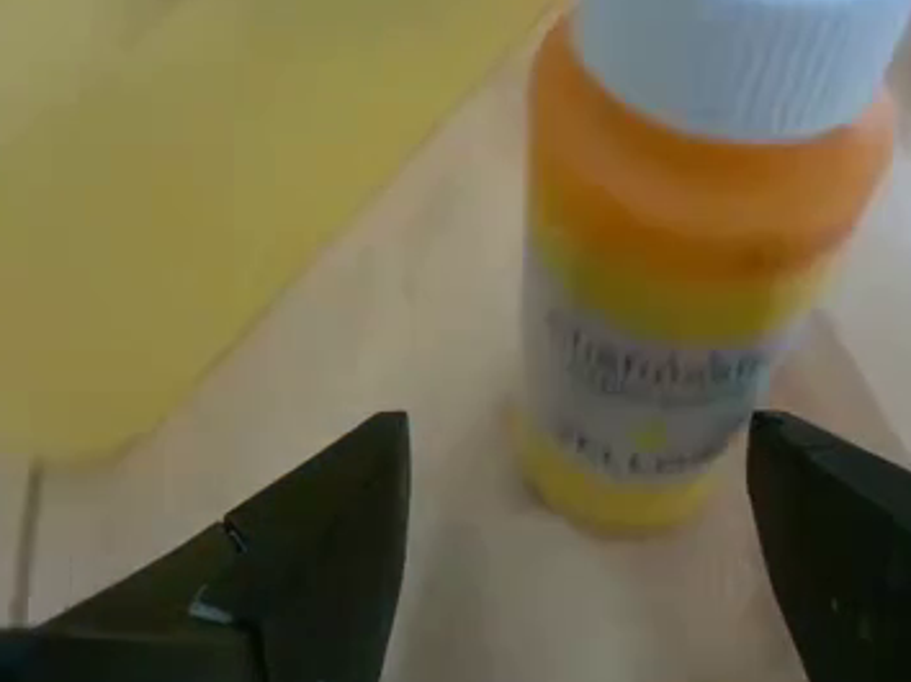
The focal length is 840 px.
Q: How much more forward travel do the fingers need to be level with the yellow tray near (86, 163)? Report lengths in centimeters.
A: 0.9
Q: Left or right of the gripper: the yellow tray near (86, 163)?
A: left
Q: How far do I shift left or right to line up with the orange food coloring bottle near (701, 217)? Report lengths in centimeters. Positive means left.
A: -0.5
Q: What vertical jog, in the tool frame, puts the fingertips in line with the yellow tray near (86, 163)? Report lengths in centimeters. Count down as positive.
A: -3.7
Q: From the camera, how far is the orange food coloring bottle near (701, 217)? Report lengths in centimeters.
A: 7.1
